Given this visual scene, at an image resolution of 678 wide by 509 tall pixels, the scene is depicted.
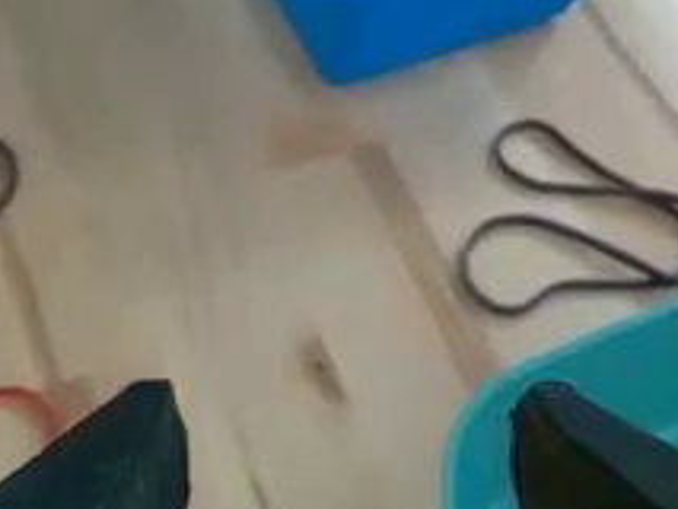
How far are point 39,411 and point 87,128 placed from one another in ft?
0.32

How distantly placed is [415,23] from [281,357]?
0.363 feet

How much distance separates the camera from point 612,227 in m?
0.32

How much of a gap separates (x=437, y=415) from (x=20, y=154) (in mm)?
151

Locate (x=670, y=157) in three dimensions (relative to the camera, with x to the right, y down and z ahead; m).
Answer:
(0.103, -0.030, 0.331)

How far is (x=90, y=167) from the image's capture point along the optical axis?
31.6 centimetres

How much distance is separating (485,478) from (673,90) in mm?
170

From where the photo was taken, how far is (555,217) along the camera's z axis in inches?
12.48

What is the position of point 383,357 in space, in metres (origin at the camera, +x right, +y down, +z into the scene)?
(0.012, 0.029, 0.288)

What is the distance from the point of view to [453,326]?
295 millimetres

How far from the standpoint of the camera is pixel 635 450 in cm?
8.9

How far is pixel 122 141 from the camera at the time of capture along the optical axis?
32.2cm

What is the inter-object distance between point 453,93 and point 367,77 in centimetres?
2.8

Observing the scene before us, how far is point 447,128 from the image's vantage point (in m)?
0.33

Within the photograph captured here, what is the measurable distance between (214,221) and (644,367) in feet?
0.43

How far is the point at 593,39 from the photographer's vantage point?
0.36m

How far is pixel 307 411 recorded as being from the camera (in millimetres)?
278

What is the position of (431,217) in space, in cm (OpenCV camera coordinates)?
(2.7, -1.1, 31.4)
